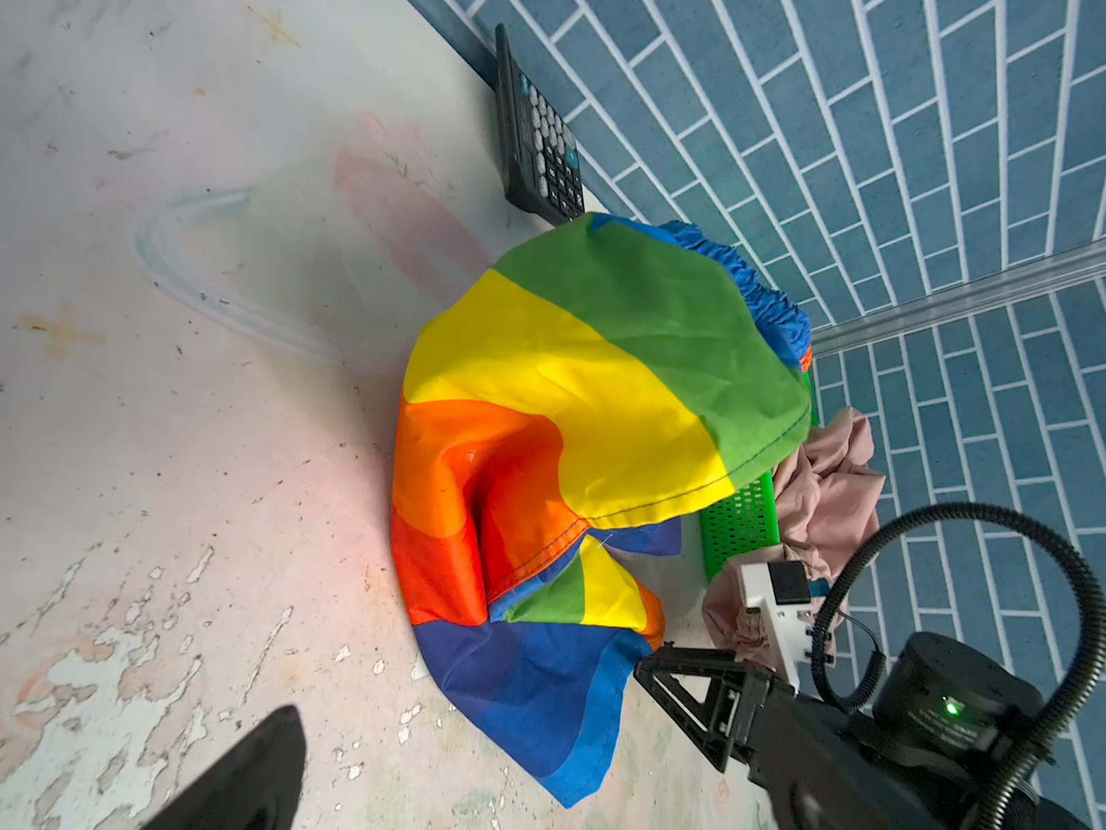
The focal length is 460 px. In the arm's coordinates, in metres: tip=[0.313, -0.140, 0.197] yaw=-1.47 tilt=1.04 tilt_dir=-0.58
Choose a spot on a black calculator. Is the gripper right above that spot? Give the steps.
Black calculator: at (541, 162)
Going straight down, the gripper lands at: (227, 646)
Gap right in the picture ≈ 0.181 m
Gap up in the picture ≈ 0.370 m
Picture right, in the arm's axes = (cos(yaw), sin(yaw)) = (cos(-1.47), sin(-1.47)) = (0.101, -0.995)
Picture up, in the arm's axes = (-sin(yaw), cos(yaw)) = (0.995, 0.101)
Move = gap right × picture right + gap up × picture up = 0.181 × (0.101, -0.995) + 0.370 × (0.995, 0.101) = (0.386, -0.143) m
Target = tip + move = (0.313, -0.140) + (0.386, -0.143) = (0.699, -0.283) m
Length of the move = √(0.386² + (-0.143)²) = 0.412 m
Lined up (within 0.02 m)? 0.412 ≥ 0.02, so no
